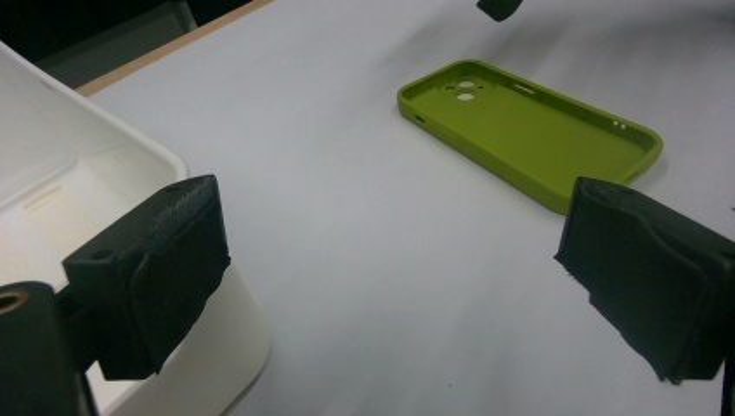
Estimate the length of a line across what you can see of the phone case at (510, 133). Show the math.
Physical size: about 15.9 cm
Endpoints: (399, 90), (630, 181)
Size in pixels = sqrt((630 - 399)^2 + (181 - 90)^2) = 248 px
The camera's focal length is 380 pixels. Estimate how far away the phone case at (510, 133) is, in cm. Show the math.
Distance from the camera = focal length * physical size / size in pixels = 380 * 15.9 / 248 = 24.4 cm
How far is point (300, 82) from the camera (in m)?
0.333
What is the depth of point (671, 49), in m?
0.292
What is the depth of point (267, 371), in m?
0.158
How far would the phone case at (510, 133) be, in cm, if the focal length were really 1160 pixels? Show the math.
Distance from the camera = focal length * physical size / size in pixels = 1160 * 15.9 / 248 = 74.4 cm
